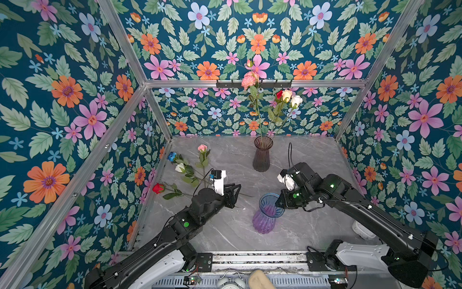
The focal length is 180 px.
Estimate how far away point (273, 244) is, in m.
0.803
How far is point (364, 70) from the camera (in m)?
0.905
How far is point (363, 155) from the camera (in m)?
1.004
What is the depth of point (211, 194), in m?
0.547
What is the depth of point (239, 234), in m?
0.827
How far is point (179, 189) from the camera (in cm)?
97.1
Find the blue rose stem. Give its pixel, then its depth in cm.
(172, 157), 105.8 cm
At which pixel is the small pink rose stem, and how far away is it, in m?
(203, 162), 1.066 m
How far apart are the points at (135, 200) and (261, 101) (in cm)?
87.3
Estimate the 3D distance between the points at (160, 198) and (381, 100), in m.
1.236
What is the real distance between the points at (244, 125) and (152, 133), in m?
0.578
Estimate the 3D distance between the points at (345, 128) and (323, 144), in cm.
17.4
